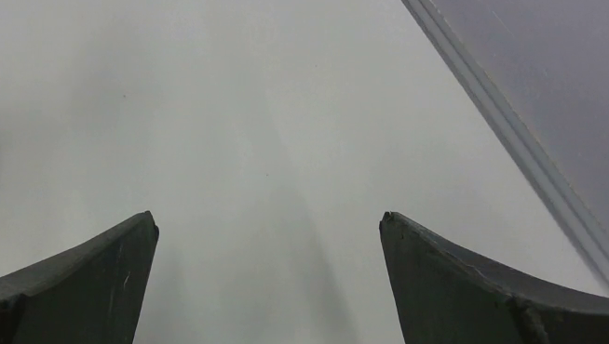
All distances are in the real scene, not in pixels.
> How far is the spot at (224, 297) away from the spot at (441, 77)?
I get 25.0cm.
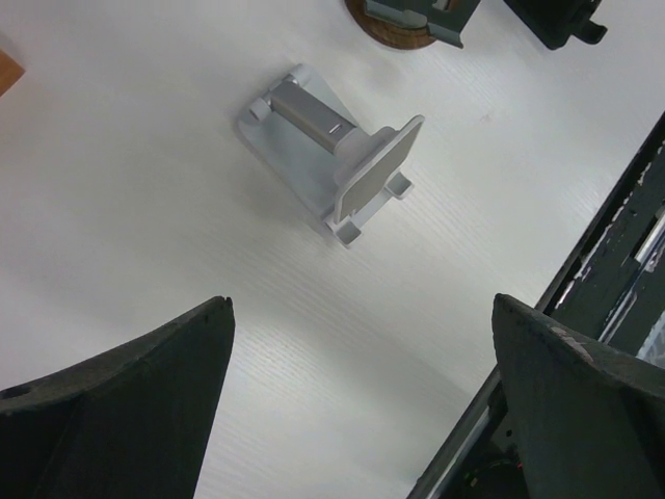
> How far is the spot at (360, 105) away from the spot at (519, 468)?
I get 31.7cm.
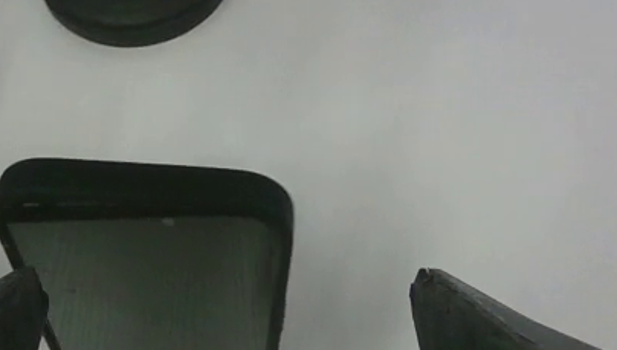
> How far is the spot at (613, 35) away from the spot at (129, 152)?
I get 25.9cm.
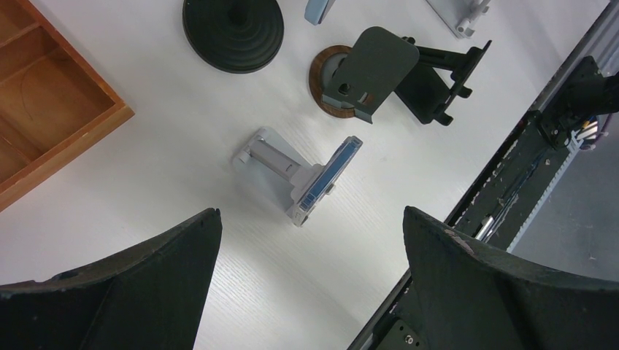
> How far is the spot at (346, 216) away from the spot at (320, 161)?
I get 8.2cm.
